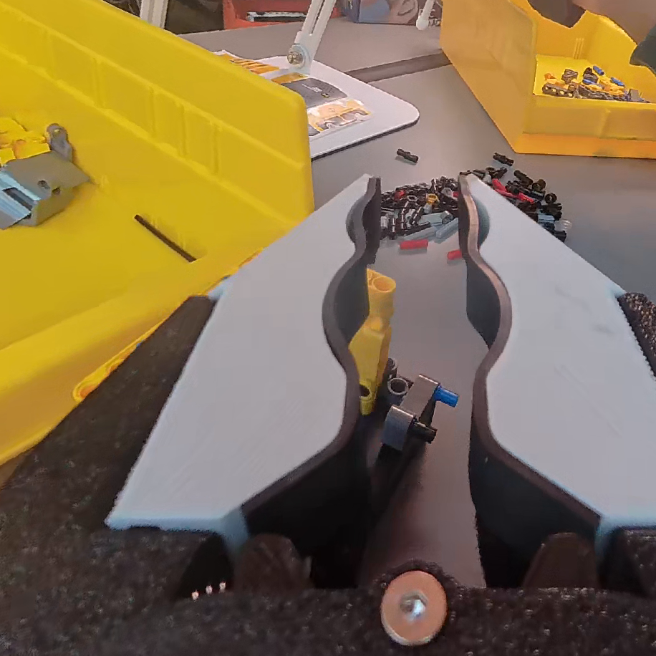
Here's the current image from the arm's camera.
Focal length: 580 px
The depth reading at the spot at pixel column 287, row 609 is 2.3 in.
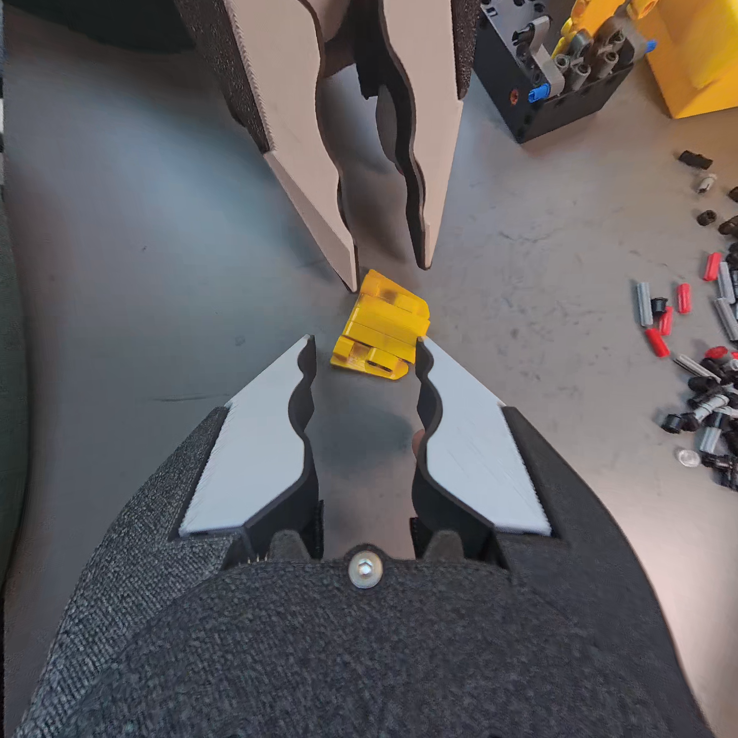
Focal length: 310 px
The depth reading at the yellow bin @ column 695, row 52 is 6.1 in.
